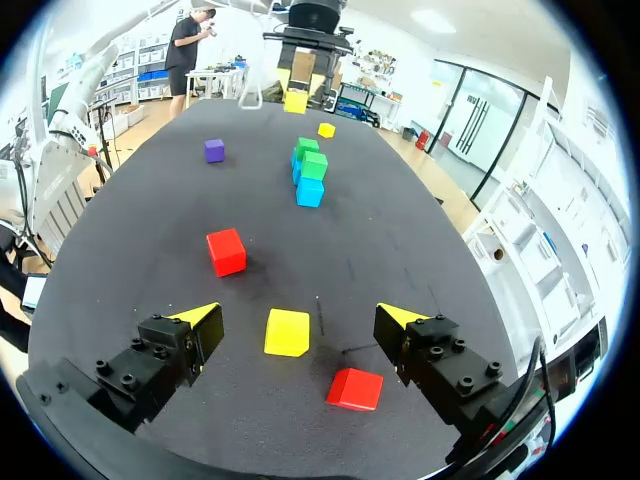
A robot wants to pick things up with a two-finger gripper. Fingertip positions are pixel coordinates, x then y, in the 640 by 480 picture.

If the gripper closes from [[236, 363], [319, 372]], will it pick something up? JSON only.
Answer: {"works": false, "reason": "slips"}

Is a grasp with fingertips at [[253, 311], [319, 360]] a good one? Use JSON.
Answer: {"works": true}

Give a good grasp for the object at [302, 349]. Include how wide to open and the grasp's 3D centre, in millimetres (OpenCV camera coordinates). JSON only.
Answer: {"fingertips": [[252, 333], [315, 340]], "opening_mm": 52, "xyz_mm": [-18, 85, 157]}

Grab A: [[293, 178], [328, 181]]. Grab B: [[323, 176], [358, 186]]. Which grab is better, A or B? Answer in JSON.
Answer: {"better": "A", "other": "finger_hits_object"}

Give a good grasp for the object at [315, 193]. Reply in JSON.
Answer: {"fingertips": [[291, 176], [328, 182]]}

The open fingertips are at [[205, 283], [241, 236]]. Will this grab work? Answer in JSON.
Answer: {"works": true}

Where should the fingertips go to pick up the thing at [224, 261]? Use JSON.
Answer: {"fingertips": [[201, 266], [250, 251]]}

